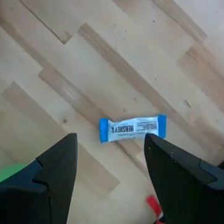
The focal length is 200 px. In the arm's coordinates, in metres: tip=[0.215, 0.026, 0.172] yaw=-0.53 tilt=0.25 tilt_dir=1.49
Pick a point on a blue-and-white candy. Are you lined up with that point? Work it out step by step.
Blue-and-white candy: pixel (132, 128)
Spot straight below the gripper: (119, 107)
Error right in the picture ≈ 0.019 m
Error up in the picture ≈ -0.028 m
Picture right, in the arm's axes = (cos(yaw), sin(yaw)) = (cos(-0.53), sin(-0.53)) = (0.863, -0.506)
Picture up, in the arm's axes = (-sin(yaw), cos(yaw)) = (0.506, 0.863)
Move = error right × picture right + error up × picture up = 0.019 × (0.863, -0.506) + (-0.028) × (0.506, 0.863) = (0.002, -0.034) m
Target = tip + move = (0.215, 0.026) + (0.002, -0.034) = (0.217, -0.008) m
Distance to move = √(0.002² + (-0.034)²) = 0.034 m
Lined up (within 0.02 m)? 0.034 ≥ 0.02, so no
